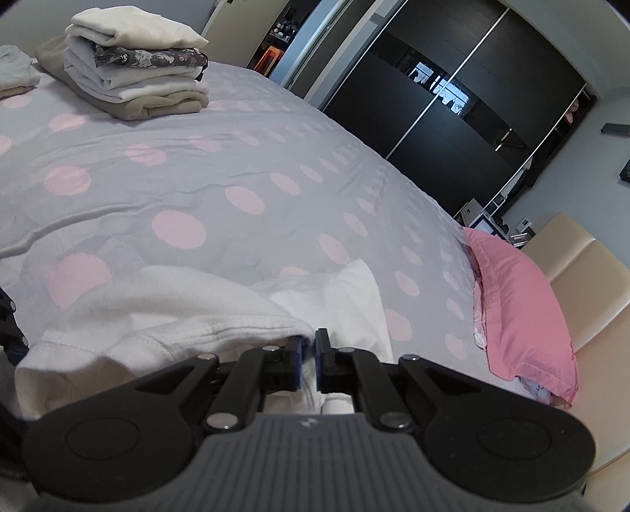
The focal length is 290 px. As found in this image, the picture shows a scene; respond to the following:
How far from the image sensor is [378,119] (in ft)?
6.946

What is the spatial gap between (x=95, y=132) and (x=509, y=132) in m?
2.486

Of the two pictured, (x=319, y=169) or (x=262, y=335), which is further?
(x=319, y=169)

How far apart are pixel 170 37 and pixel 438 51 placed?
2.164 meters

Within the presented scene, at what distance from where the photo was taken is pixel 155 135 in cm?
45.2

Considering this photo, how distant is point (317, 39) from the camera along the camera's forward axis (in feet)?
8.952

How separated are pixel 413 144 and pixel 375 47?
88.6 cm

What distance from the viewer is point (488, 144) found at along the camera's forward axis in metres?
1.851

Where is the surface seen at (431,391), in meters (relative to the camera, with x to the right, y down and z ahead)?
(0.030, 0.031, 0.068)

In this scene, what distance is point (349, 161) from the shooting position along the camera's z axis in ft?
3.270

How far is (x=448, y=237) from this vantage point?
1.103 m

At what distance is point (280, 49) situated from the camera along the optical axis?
9.976ft

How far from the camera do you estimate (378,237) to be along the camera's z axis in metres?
0.693

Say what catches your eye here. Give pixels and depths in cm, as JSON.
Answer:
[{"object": "polka-dot bed", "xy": [237, 158], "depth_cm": 56.9}]

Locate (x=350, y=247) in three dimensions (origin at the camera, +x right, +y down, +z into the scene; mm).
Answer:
(73, -42, 578)

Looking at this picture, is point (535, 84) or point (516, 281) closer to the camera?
point (516, 281)

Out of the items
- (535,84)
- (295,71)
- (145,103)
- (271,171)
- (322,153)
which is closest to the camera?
(145,103)

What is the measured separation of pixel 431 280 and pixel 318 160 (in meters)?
0.458
